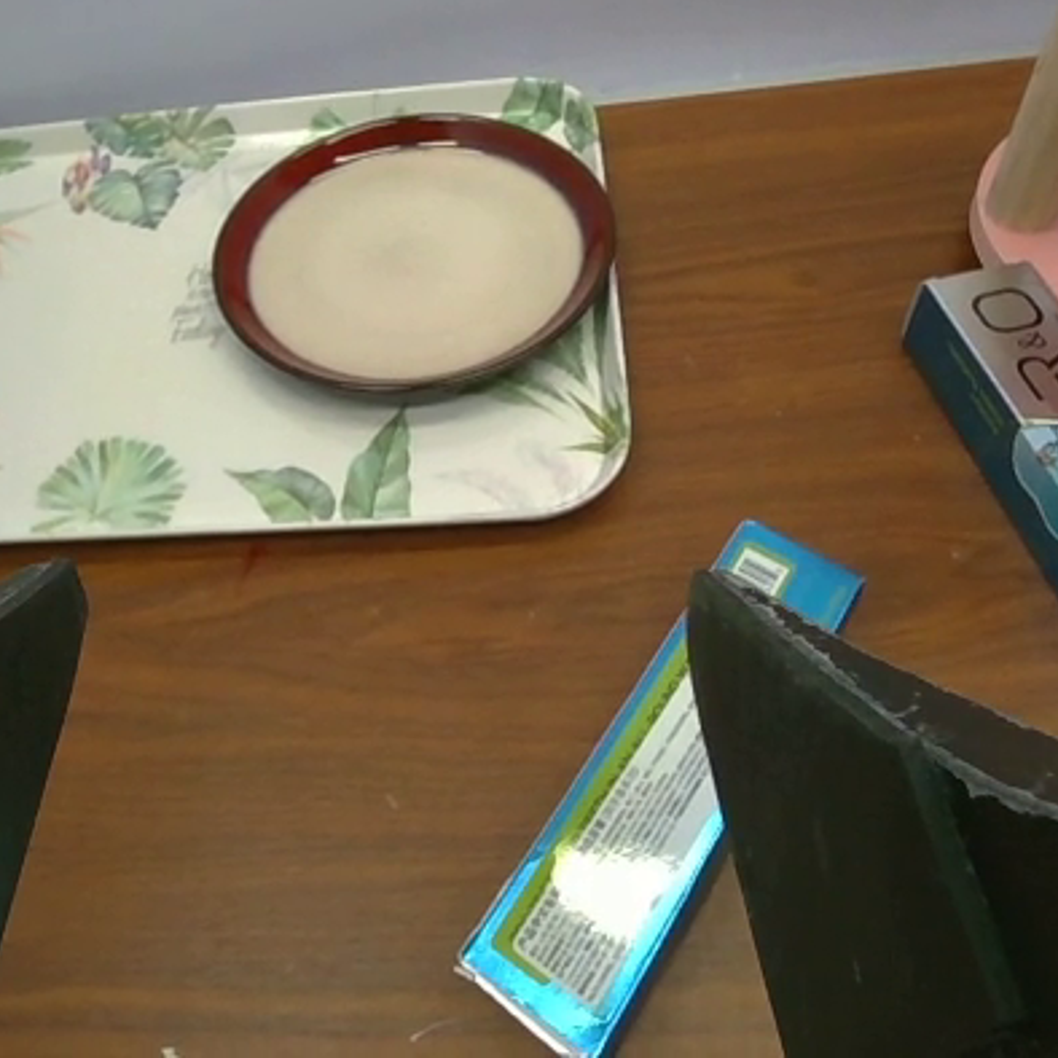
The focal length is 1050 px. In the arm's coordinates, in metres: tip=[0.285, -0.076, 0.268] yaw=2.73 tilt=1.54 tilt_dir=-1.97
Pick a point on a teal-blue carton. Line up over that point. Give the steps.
Teal-blue carton: at (578, 925)
Spot straight below the gripper: (505, 958)
Gap right in the picture ≈ 0.023 m
Gap up in the picture ≈ 0.008 m
Picture right, in the arm's axes = (cos(yaw), sin(yaw)) = (cos(2.73), sin(2.73)) = (-0.916, 0.400)
Picture up, in the arm's axes = (-sin(yaw), cos(yaw)) = (-0.400, -0.916)
Move = gap right × picture right + gap up × picture up = 0.023 × (-0.916, 0.400) + 0.008 × (-0.400, -0.916) = (-0.024, 0.002) m
Target = tip + move = (0.285, -0.076) + (-0.024, 0.002) = (0.261, -0.074) m
Distance to move = √((-0.024)² + 0.002²) = 0.024 m
Lined up before the move (within 0.02 m)? 0.024 ≥ 0.02, so no
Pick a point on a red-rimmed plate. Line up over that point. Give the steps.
Red-rimmed plate: at (412, 253)
Spot straight below the gripper: (505, 958)
Gap right in the picture ≈ -0.034 m
Gap up in the picture ≈ 0.336 m
Picture right, in the arm's axes = (cos(yaw), sin(yaw)) = (cos(2.73), sin(2.73)) = (-0.916, 0.400)
Picture up, in the arm's axes = (-sin(yaw), cos(yaw)) = (-0.400, -0.916)
Move = gap right × picture right + gap up × picture up = -0.034 × (-0.916, 0.400) + 0.336 × (-0.400, -0.916) = (-0.103, -0.321) m
Target = tip + move = (0.285, -0.076) + (-0.103, -0.321) = (0.182, -0.397) m
Distance to move = √((-0.103)² + (-0.321)²) = 0.337 m
Lined up before the move (within 0.02 m)? 0.337 ≥ 0.02, so no
